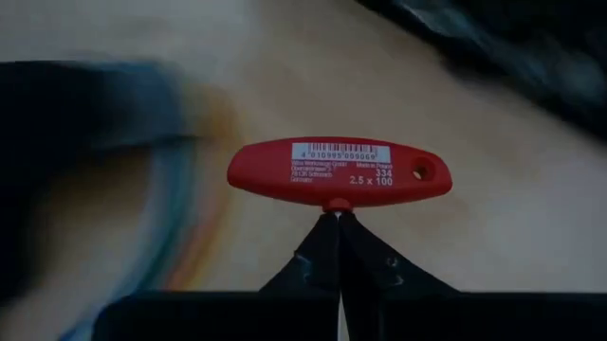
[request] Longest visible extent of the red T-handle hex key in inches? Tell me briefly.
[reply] I'd say 3.1 inches.
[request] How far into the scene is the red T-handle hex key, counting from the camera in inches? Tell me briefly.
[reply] I'd say 4.1 inches.
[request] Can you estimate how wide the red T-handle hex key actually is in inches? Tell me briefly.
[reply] Just about 0.9 inches.
